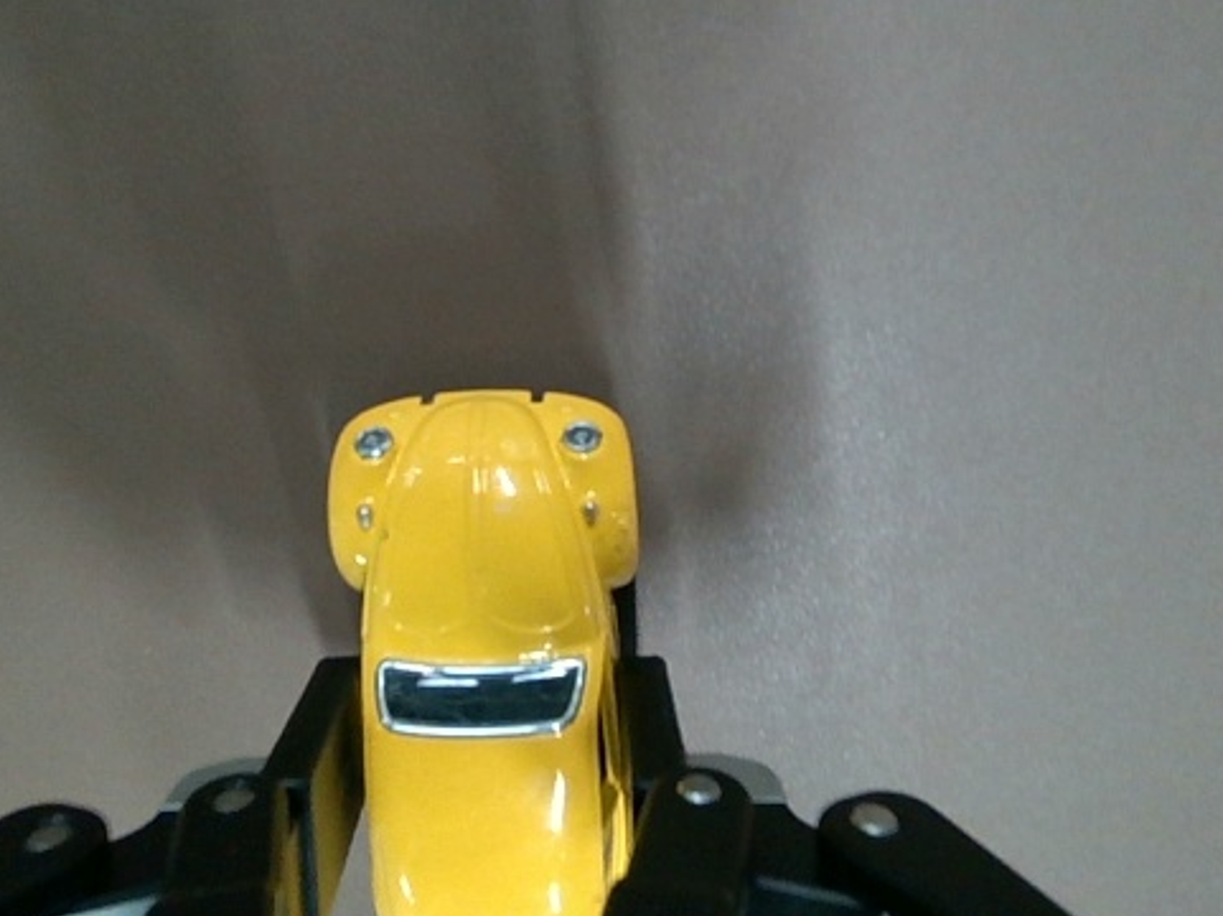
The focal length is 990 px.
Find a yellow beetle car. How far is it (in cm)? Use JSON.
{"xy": [481, 512], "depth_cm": 13.8}
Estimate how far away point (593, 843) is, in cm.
13.5
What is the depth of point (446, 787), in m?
0.132
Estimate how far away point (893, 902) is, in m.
0.096
